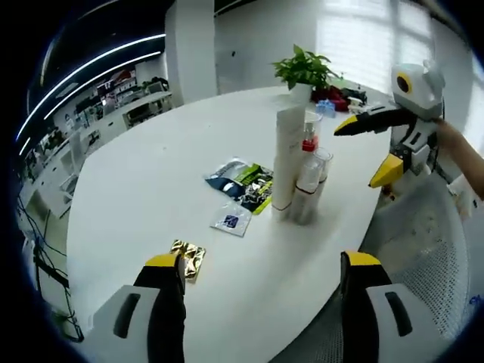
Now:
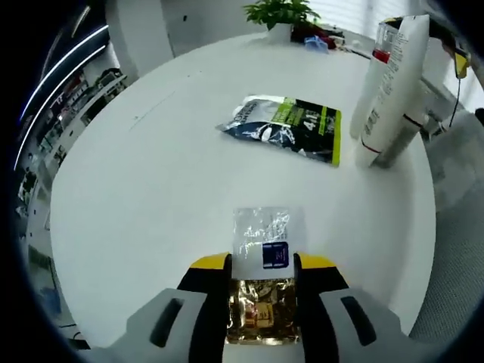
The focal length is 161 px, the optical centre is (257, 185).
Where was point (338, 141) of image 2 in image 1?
[269, 200]
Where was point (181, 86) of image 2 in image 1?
[200, 134]
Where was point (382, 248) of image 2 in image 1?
[262, 272]
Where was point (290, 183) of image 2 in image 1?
[222, 217]
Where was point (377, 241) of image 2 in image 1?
[260, 266]
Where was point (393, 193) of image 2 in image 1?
[295, 243]
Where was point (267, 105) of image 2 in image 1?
[239, 167]
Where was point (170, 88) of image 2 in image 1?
[193, 132]
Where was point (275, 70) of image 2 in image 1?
[267, 136]
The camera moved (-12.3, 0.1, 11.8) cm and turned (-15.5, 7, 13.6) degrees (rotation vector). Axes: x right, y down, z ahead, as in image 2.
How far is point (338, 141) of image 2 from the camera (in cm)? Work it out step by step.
Same point in image 1: (269, 200)
Lens distortion: too large to triangulate
Depth by eye ≈ 18.4 cm
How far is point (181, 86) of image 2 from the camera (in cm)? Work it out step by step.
Same point in image 1: (200, 134)
Lens distortion: too large to triangulate
Depth by eye ≈ 32.0 cm
